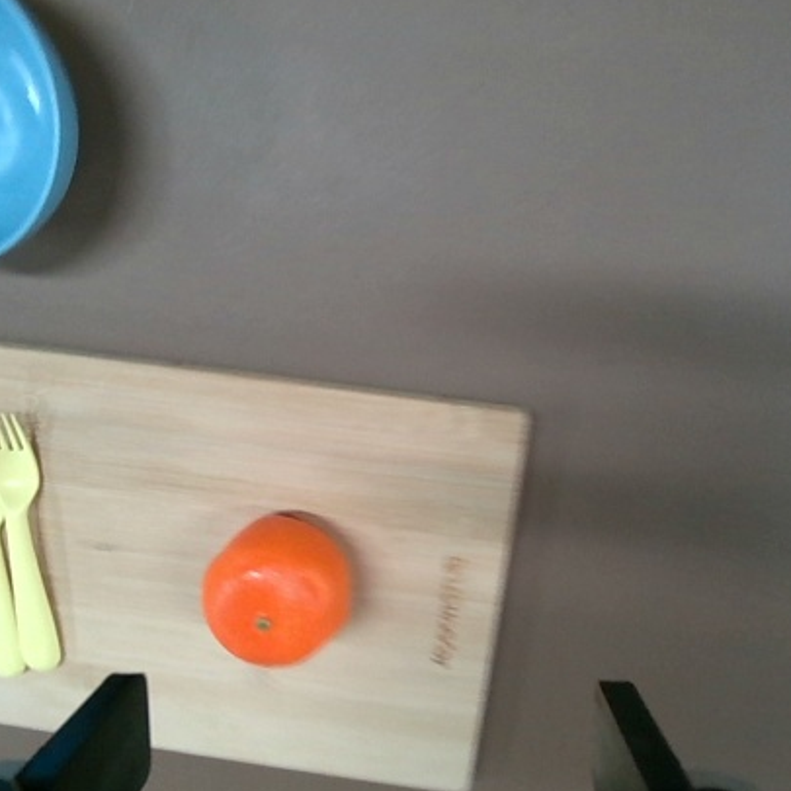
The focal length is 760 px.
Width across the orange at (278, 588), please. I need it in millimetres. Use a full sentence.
The true width of the orange at (278, 588) is 75mm.

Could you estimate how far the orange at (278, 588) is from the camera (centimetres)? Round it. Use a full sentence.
The orange at (278, 588) has a depth from the camera of 36cm.

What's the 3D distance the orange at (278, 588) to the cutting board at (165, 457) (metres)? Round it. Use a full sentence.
The direct distance between the orange at (278, 588) and the cutting board at (165, 457) works out to 0.10m.

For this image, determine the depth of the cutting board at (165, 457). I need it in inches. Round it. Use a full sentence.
Measured from the camera, the cutting board at (165, 457) is 16in away.

